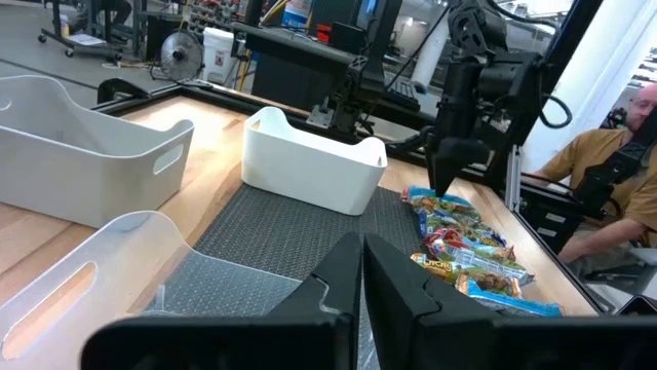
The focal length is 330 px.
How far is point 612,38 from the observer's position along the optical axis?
290.0 centimetres

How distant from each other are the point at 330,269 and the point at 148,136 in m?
0.384

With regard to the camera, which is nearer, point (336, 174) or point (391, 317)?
point (391, 317)

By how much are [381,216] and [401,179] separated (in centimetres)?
18.2

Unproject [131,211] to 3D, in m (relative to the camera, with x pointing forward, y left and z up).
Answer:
(0.323, 0.195, -0.022)

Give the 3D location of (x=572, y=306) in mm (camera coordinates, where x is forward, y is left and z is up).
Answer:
(437, -321, -158)

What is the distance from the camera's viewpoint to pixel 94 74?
3102mm

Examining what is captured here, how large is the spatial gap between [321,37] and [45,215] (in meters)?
1.235

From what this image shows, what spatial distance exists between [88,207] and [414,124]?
2.935 feet

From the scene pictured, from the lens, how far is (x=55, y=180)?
0.931 feet

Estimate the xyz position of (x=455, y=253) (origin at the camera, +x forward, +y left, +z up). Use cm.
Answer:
(39.3, -14.7, -7.7)

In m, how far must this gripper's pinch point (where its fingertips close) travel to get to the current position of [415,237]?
0.383

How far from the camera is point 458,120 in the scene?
489 millimetres

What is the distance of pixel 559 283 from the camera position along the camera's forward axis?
0.482 metres

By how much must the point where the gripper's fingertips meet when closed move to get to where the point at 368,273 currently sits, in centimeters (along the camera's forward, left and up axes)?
(-1.9, 0.0, -0.4)

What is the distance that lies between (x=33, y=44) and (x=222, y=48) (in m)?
1.892

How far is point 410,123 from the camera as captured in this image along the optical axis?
102.7 centimetres

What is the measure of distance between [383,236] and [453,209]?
0.495 feet

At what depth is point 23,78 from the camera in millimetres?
353

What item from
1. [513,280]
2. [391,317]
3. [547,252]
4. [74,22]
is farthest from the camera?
[74,22]

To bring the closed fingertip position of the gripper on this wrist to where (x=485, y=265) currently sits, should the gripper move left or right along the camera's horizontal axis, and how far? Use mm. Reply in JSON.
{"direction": "right", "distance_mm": 170}

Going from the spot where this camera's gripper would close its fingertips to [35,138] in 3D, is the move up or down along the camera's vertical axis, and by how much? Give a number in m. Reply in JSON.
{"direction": "up", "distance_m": 0.059}

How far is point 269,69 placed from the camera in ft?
4.255

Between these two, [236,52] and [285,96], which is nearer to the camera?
[236,52]

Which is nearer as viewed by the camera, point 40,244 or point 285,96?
point 40,244

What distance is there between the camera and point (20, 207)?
303 millimetres

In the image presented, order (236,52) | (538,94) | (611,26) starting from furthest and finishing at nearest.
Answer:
(611,26), (236,52), (538,94)
